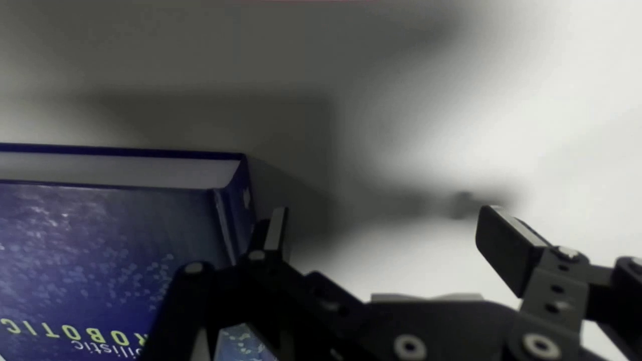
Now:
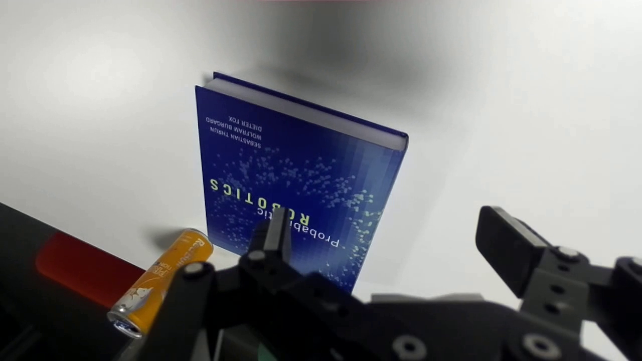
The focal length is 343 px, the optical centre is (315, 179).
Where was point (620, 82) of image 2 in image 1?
out of view
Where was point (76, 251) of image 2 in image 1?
out of view
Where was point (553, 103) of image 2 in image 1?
out of view
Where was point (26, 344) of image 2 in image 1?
out of view
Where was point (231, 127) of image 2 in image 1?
out of view
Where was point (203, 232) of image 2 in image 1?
out of view
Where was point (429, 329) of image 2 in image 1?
on the gripper
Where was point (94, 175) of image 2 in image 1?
out of view
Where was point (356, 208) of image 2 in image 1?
hidden
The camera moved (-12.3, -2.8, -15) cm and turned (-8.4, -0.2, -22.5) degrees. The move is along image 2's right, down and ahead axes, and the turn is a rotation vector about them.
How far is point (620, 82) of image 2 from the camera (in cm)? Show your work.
Match in image 1: out of view, so can't triangulate
Depth ≈ 23.5 cm
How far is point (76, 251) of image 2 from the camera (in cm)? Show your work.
Match in image 1: out of view, so can't triangulate
Depth ≈ 84.3 cm
